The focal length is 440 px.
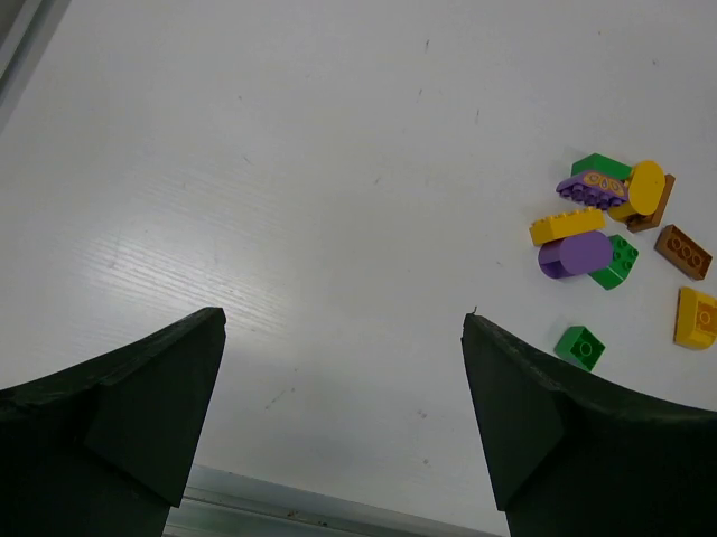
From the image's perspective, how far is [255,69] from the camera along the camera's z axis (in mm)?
386

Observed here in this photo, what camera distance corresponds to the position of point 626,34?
51.3 centimetres

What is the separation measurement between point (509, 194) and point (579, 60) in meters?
0.19

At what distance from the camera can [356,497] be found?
0.36 m

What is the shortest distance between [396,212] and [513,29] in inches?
10.02

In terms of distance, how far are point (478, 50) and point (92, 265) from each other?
1.362ft

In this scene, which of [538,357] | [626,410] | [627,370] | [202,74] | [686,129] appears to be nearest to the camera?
[626,410]

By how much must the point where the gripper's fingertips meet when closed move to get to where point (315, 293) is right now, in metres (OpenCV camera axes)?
(-0.030, 0.001, 0.224)

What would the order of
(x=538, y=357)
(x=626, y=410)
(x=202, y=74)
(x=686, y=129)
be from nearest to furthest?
(x=626, y=410) → (x=538, y=357) → (x=202, y=74) → (x=686, y=129)

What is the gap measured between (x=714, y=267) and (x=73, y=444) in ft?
2.05

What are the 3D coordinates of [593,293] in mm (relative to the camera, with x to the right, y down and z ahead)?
(241, 22, 449)

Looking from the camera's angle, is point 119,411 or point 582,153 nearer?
point 119,411

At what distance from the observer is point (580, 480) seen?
0.07 metres

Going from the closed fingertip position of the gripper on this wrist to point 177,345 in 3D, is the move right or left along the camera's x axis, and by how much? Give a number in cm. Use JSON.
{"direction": "left", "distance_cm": 4.1}

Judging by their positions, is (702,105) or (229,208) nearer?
(229,208)

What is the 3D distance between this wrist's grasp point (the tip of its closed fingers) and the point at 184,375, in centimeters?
5.3

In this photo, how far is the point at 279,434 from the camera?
35.0cm

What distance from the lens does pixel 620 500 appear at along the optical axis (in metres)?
0.06

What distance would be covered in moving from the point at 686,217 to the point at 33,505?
613mm

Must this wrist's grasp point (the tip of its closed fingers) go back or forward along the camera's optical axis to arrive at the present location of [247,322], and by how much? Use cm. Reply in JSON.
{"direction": "forward", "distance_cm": 20.6}

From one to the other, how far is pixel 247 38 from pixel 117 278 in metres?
0.24

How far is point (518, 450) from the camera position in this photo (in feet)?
0.32

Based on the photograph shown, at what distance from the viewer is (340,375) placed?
36.9 centimetres

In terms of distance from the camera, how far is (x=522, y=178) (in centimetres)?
44.5

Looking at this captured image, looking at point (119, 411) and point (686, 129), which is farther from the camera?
point (686, 129)

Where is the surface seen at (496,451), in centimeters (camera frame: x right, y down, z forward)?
(3.5, 4.6, 11.2)

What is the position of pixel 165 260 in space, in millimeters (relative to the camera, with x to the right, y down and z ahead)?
(-152, -10, 345)
